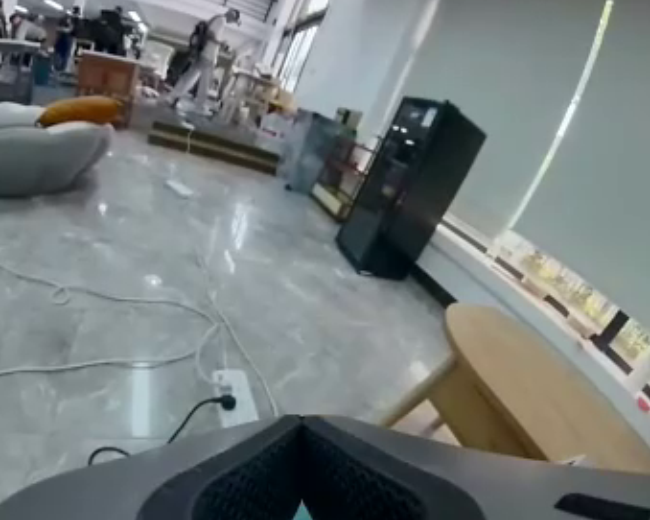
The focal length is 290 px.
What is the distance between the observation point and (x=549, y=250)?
1.479m

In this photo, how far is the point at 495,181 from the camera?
182.2cm

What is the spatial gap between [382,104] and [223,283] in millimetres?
2560

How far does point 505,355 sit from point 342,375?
1.811 ft

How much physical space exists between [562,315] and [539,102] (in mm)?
1333

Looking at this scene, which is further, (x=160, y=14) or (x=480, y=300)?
(x=160, y=14)

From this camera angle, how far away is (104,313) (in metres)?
0.680

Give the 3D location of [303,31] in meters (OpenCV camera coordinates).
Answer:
(-0.353, -5.014, 5.448)

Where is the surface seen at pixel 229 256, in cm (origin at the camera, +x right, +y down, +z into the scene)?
(-43.3, -2.0, 126.5)

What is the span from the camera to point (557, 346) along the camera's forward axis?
119.1cm

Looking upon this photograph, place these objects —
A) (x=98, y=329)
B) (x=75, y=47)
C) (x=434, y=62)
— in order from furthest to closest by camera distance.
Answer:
(x=75, y=47) → (x=434, y=62) → (x=98, y=329)

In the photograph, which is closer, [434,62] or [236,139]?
[434,62]

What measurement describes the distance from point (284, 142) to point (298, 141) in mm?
445

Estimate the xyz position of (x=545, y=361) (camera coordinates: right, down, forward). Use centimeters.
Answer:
(48.1, 21.2, 53.5)

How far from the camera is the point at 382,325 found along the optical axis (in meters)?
1.297

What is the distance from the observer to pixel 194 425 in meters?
0.540

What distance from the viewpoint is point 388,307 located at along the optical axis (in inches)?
58.39

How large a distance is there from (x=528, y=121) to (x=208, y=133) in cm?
294.2

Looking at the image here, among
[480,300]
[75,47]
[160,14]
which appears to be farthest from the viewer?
[160,14]

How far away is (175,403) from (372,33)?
12.504ft

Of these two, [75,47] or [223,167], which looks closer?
[223,167]

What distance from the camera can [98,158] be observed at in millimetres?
1250

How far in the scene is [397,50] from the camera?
2.522 m
